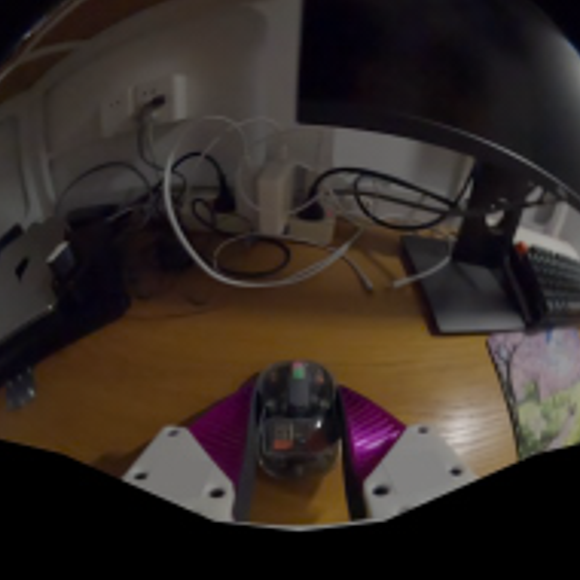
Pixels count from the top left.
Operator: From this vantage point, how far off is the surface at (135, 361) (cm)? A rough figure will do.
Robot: Around 22 cm.
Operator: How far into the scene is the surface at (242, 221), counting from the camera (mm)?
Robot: Looks like 358 mm.
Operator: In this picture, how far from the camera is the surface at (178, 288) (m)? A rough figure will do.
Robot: The camera is 0.30 m from the surface at (178, 288).
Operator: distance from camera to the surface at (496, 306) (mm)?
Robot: The camera is 266 mm from the surface at (496, 306).
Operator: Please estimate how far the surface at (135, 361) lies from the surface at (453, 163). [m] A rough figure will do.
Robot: Straight line: 0.57 m.
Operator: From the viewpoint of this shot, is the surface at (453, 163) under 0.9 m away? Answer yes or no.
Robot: Yes
